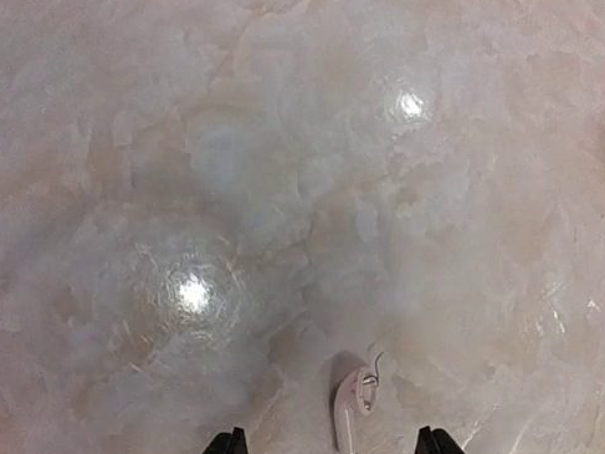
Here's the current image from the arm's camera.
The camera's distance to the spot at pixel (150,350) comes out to 135 mm.
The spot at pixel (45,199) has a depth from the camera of 138 mm.
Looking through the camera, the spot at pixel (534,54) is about 164 mm away.
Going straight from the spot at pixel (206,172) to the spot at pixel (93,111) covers 50 mm.
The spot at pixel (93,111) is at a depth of 144 mm.
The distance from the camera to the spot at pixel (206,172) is 145 mm.
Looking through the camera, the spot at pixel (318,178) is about 148 mm away.
